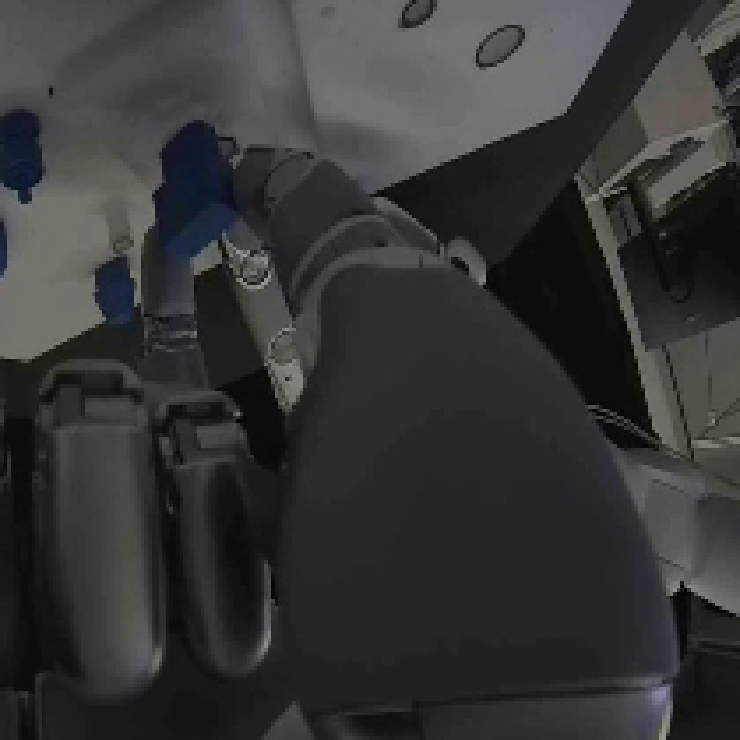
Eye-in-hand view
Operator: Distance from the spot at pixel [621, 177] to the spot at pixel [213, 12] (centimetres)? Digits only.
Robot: 173.1
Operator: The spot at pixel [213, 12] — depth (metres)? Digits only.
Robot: 0.104
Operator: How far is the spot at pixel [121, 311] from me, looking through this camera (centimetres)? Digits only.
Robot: 21.4
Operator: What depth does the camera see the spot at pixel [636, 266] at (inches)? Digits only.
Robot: 69.3
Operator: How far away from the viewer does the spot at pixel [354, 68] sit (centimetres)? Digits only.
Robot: 15.1
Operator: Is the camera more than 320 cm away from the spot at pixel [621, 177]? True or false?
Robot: False.
